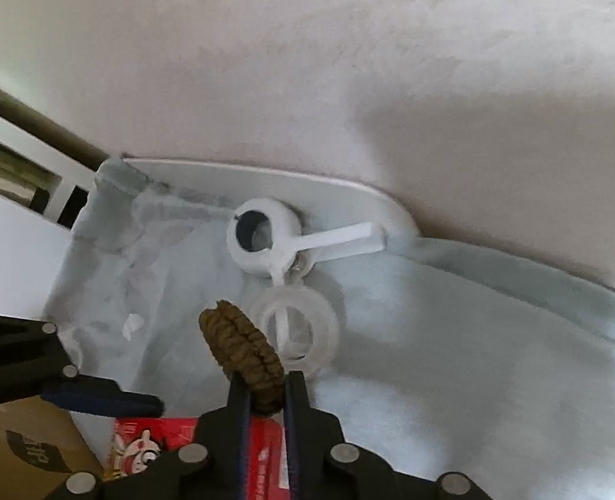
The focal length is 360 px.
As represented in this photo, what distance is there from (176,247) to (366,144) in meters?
0.179

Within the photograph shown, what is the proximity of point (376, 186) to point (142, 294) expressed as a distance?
201 millimetres

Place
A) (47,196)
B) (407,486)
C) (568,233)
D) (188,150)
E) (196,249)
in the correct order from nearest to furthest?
1. (407,486)
2. (568,233)
3. (188,150)
4. (196,249)
5. (47,196)

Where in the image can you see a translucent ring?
[299,325]

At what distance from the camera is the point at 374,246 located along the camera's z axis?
179mm

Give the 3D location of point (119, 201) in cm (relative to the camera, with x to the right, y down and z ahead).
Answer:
(-16.6, -4.7, 29.2)

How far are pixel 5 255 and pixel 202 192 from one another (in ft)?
0.776

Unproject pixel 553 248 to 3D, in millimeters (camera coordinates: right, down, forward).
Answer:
(99, -3, 122)

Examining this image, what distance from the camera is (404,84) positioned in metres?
0.089

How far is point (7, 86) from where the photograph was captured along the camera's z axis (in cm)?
18.2

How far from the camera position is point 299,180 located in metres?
0.172

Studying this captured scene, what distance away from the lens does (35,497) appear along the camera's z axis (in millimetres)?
125

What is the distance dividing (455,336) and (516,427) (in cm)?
4.8

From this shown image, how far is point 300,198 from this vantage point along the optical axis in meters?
0.189

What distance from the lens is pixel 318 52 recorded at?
0.091 meters

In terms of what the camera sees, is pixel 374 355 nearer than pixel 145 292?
Yes

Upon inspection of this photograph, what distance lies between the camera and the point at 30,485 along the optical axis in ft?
0.432

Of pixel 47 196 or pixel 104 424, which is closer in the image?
pixel 104 424
